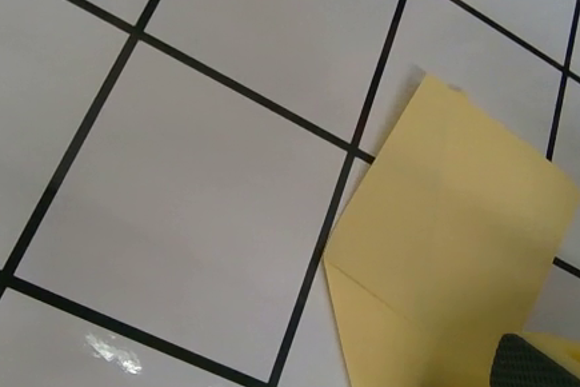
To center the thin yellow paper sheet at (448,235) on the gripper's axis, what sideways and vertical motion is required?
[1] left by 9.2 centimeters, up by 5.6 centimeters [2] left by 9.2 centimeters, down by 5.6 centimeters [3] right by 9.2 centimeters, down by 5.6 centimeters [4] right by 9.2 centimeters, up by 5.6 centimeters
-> 3
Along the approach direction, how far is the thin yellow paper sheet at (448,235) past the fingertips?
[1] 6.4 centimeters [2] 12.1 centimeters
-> 2
